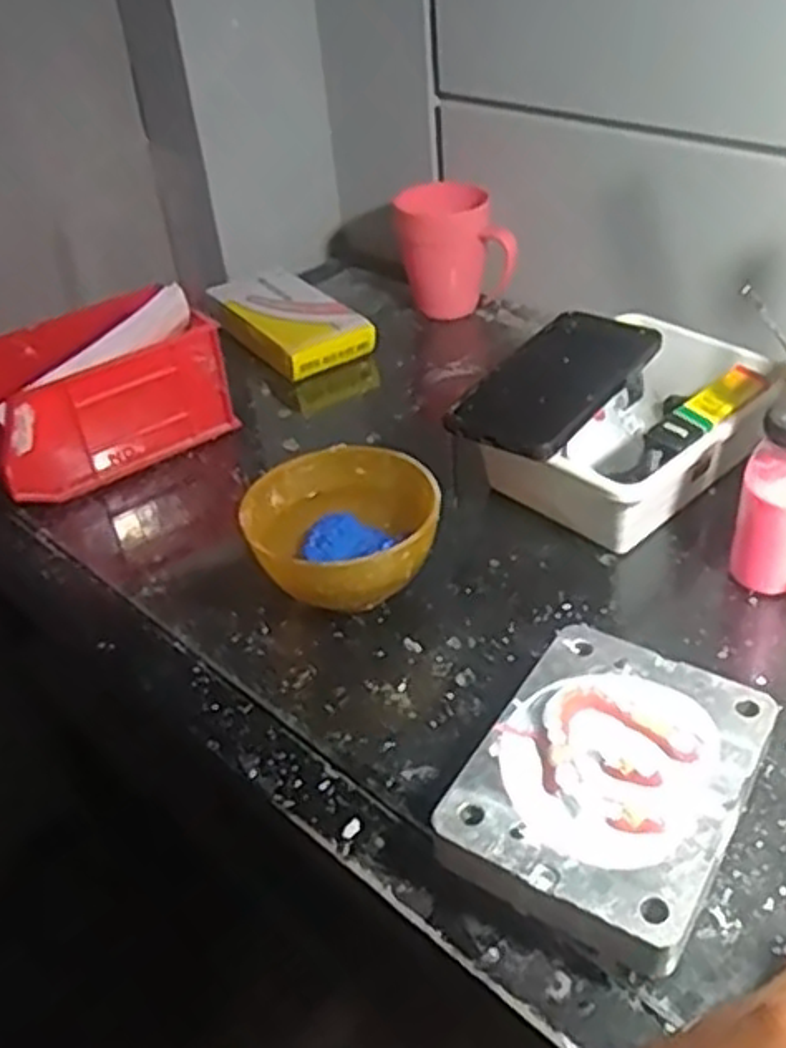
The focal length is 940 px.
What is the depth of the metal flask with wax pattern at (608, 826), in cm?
42.4
